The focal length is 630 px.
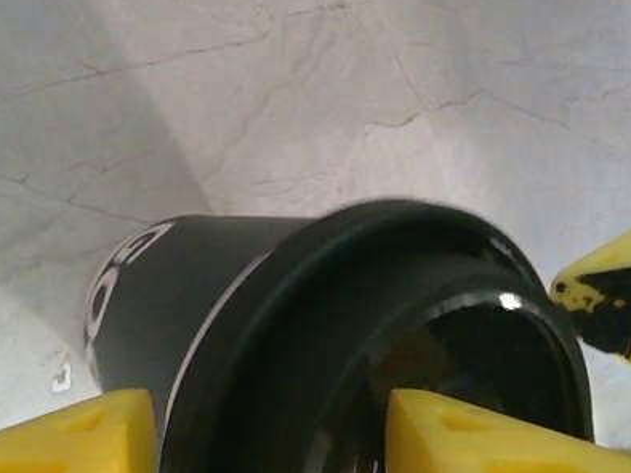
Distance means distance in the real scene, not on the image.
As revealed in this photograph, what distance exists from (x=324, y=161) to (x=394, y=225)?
0.130 metres

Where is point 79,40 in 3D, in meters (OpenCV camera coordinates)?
(-0.070, -0.058, 0.177)

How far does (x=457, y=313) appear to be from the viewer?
0.338 ft

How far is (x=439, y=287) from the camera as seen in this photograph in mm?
98

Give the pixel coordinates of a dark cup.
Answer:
(148, 297)

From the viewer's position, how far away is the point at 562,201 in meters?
0.319

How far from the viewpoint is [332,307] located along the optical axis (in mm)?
97

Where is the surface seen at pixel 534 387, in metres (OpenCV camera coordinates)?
(0.039, 0.027, 0.118)

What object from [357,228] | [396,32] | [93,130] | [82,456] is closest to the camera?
[82,456]

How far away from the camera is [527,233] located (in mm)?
306

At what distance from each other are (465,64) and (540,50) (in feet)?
0.172

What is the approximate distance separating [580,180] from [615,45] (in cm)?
7.6

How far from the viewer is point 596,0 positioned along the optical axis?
0.319 meters

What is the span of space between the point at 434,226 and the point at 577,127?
24.2 cm

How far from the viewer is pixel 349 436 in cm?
9.7

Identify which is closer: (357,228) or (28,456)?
(28,456)

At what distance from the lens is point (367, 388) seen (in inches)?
3.81

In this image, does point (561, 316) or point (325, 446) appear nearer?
point (325, 446)
